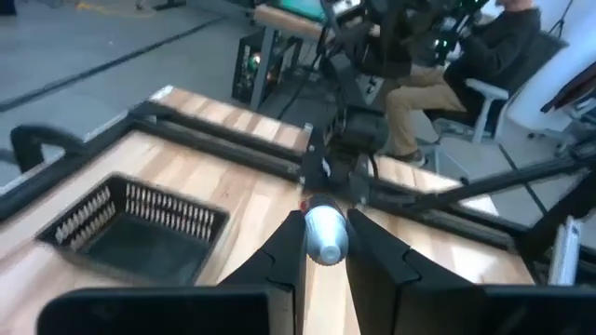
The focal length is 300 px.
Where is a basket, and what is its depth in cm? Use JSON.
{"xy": [137, 233], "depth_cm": 36.9}
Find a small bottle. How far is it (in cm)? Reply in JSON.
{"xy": [323, 217], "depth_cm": 9.7}
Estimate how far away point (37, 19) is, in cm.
295.7
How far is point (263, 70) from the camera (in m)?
1.810
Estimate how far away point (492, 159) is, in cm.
276.6
